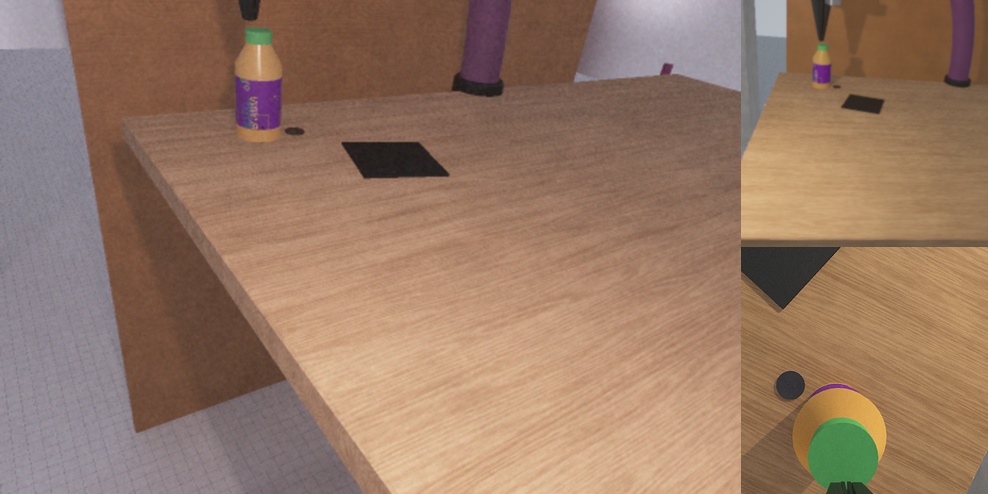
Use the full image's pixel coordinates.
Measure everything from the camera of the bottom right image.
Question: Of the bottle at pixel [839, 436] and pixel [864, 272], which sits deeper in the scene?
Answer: pixel [864, 272]

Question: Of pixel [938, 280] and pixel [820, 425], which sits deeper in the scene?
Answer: pixel [938, 280]

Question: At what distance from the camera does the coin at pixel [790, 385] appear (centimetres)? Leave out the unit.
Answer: 22.5

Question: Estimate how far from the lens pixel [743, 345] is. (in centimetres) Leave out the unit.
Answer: 22.1

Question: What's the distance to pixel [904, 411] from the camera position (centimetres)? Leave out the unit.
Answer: 24.0

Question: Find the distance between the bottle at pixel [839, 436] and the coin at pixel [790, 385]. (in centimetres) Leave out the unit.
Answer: 12.6

